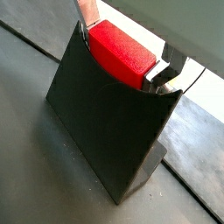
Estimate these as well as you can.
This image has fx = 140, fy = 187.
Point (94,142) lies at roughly 11.7 cm from the camera.
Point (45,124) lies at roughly 11.6 cm from the camera.
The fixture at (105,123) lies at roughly 11.4 cm from the camera.
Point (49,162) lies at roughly 8.7 cm from the camera.
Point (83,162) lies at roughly 11.2 cm from the camera.
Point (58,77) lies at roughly 15.2 cm from the camera.
